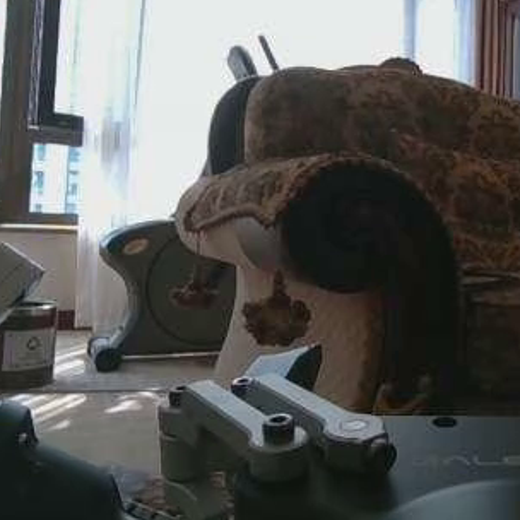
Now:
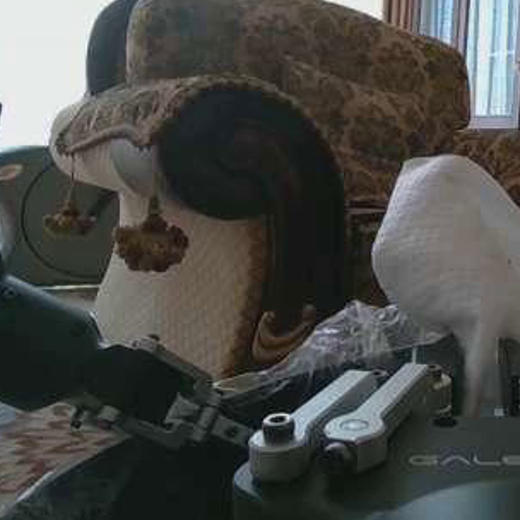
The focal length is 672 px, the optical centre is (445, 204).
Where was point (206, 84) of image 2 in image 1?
[325, 163]
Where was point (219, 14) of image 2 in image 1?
[328, 93]
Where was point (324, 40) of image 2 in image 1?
[426, 111]
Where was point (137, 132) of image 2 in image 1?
[262, 211]
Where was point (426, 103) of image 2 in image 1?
out of view
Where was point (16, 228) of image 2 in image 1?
[141, 299]
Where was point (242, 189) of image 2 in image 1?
[359, 262]
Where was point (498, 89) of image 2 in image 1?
out of view
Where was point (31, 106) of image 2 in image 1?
[154, 184]
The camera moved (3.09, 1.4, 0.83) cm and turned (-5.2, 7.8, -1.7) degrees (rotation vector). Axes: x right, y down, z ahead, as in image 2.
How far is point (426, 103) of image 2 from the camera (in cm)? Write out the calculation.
In image 1: out of view, so can't triangulate
Estimated depth ≈ 188.3 cm
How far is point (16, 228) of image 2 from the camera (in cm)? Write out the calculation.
In image 1: (141, 299)
Lens distortion: too large to triangulate
Estimated depth ≈ 233.5 cm
